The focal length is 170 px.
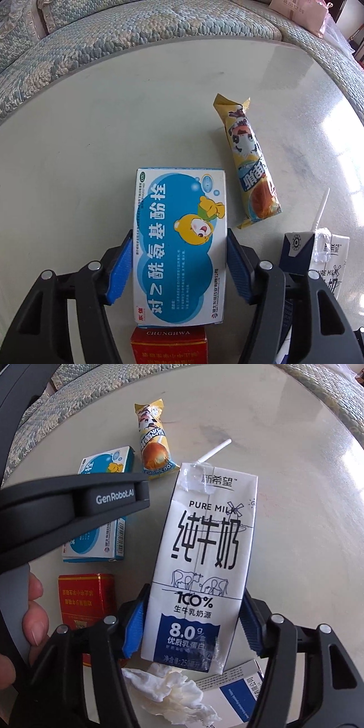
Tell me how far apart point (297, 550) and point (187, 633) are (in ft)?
0.356

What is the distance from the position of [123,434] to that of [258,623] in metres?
0.229

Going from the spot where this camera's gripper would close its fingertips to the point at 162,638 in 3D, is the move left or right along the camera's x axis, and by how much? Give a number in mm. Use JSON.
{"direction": "left", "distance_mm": 22}

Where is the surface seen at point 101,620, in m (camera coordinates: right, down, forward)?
(-0.039, 0.036, 0.071)

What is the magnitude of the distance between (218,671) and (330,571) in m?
0.128

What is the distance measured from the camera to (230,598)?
3.39 inches

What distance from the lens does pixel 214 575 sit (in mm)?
90

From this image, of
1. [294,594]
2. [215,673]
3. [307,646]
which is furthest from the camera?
[294,594]

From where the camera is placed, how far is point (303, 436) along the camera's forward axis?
0.135m

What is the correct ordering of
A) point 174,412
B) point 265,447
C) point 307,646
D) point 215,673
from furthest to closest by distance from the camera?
point 174,412 > point 265,447 > point 215,673 > point 307,646

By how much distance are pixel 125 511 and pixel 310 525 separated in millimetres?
147

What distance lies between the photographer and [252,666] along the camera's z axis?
0.100 m

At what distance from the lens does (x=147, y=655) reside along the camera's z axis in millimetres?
84

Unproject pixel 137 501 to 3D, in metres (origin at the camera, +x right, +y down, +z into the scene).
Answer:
(-0.023, -0.022, 0.084)

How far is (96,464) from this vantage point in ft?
0.472

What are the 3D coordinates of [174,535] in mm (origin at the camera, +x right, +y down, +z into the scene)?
(-4, -6, 96)

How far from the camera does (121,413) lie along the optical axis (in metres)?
0.185

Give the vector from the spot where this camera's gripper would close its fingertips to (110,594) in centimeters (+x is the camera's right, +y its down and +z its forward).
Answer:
(-7.1, 0.5, 0.2)

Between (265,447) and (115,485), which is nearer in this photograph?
(115,485)

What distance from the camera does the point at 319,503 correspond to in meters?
0.122

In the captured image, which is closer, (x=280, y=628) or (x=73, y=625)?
(x=280, y=628)

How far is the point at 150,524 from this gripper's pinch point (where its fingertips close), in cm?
6.7

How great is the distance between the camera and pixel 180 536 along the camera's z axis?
9.5 centimetres

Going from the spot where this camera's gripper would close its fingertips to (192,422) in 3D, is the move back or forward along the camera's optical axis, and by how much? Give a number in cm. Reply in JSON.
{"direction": "forward", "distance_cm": 3.0}

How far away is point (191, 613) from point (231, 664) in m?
0.076
